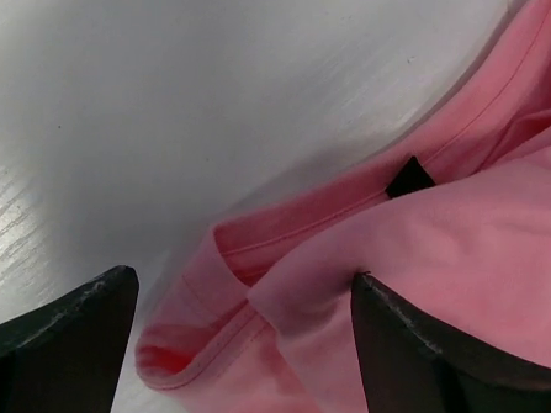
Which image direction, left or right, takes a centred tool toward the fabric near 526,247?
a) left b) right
b
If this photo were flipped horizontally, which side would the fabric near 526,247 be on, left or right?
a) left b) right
a
